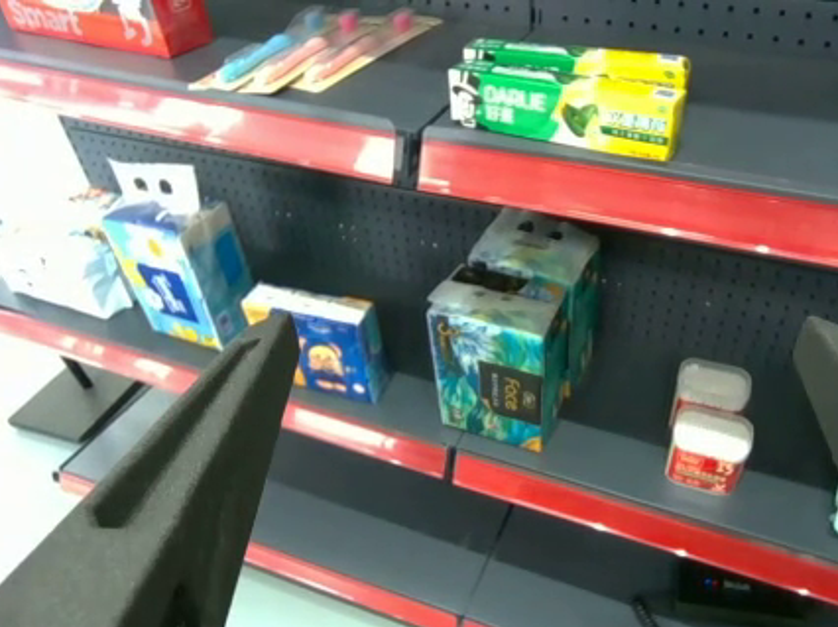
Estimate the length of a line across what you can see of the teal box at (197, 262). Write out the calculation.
True span ≈ 15.1 cm
Edge pixels: (134, 291), (238, 245)
Span in pixels = √((238 - 134)² + (291 - 245)²) = 114 px
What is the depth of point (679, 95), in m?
0.457
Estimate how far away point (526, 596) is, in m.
0.972
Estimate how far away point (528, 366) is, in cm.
66.7
